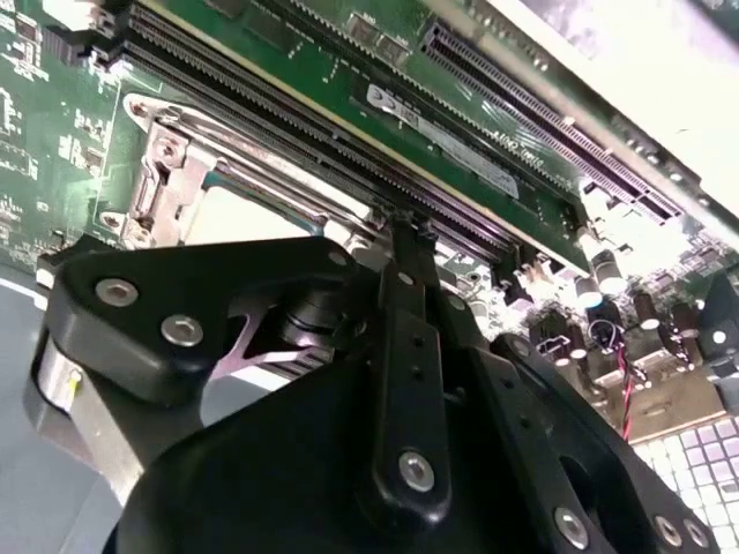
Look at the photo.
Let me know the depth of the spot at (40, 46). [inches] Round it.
~5 in.

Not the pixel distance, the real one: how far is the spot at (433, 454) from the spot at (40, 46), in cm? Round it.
~15 cm.

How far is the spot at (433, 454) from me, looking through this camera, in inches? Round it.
~3 in.

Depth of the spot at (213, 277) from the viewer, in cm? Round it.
~9 cm.

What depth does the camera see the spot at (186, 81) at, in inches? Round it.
~5 in.

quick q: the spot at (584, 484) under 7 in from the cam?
Yes.

